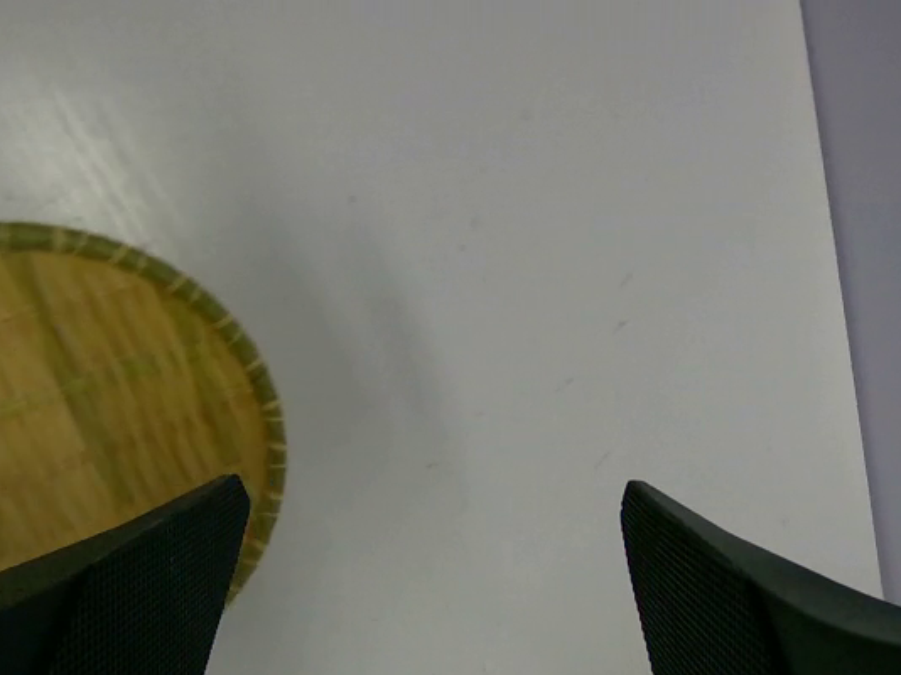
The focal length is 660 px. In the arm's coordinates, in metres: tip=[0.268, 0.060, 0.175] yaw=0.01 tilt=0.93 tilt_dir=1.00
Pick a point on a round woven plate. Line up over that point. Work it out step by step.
Round woven plate: at (90, 387)
Where the gripper would land: (227, 406)
Error right in the picture ≈ -0.050 m
Error up in the picture ≈ 0.010 m
Picture right, in the arm's axes = (cos(yaw), sin(yaw)) = (cos(0.01), sin(0.01)) = (1.000, 0.010)
Picture up, in the arm's axes = (-sin(yaw), cos(yaw)) = (-0.010, 1.000)
Move = error right · picture right + error up · picture up = -0.050 · (1.000, 0.010) + 0.010 · (-0.010, 1.000) = (-0.050, 0.009) m
Goal = tip + move = (0.268, 0.060) + (-0.050, 0.009) = (0.218, 0.069) m
Distance to move = √((-0.050)² + 0.009²) = 0.051 m
Lined up already (within 0.02 m)? 0.051 ≥ 0.02, so no
